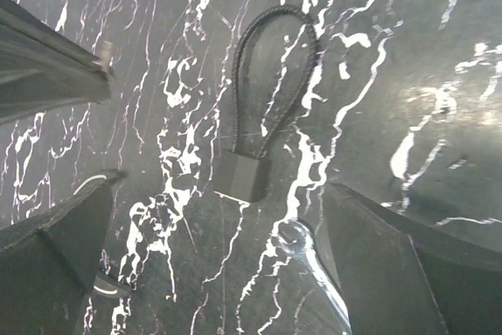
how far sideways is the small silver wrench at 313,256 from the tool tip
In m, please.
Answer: It comes to 0.063 m to the right.
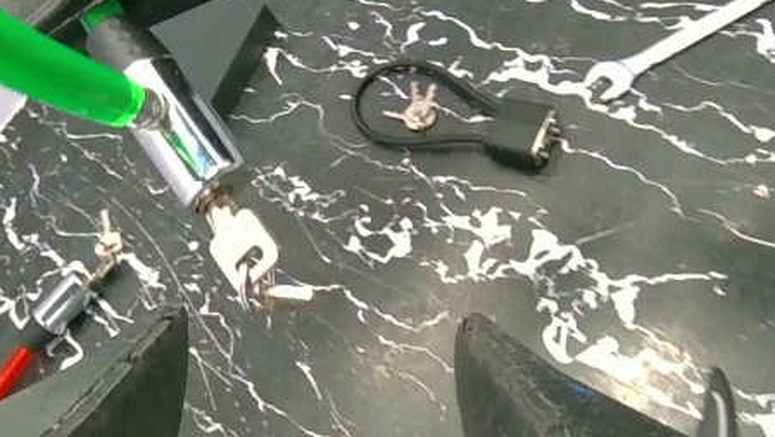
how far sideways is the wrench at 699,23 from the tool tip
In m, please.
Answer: It comes to 0.210 m to the right.
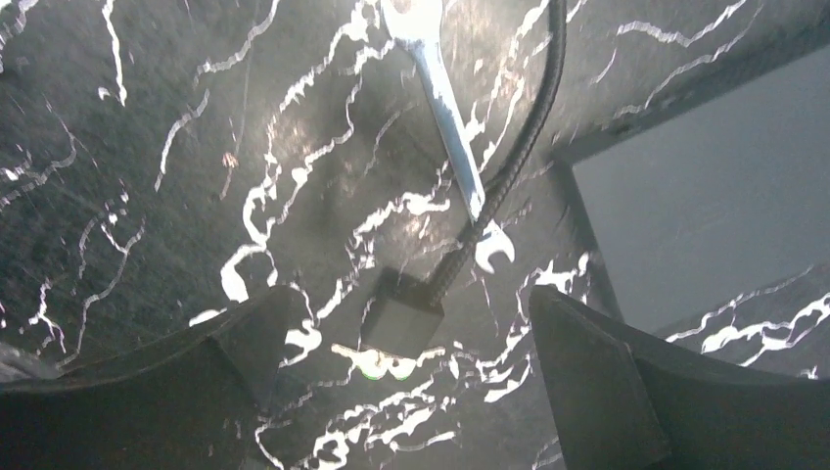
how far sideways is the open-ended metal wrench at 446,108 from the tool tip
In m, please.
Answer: It comes to 0.017 m to the right.
